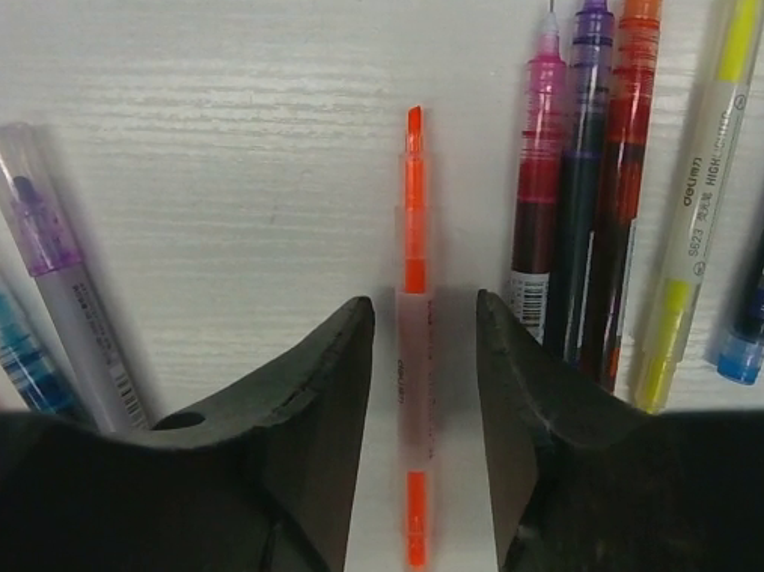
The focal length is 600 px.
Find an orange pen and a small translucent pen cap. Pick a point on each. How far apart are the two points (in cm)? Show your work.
Orange pen: at (416, 434), depth ≈ 16.1 cm
Small translucent pen cap: at (8, 152), depth ≈ 15.0 cm
Offset across the image ≈ 12.8 cm
Depth offset = 16.1 − 15.0 = 1.1 cm
Distance = √(offset across the image² + depth offset²) = √(12.8² + 1.1²) = 12.8 cm
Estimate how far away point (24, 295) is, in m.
0.159
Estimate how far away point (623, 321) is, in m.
0.151
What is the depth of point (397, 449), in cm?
16.3
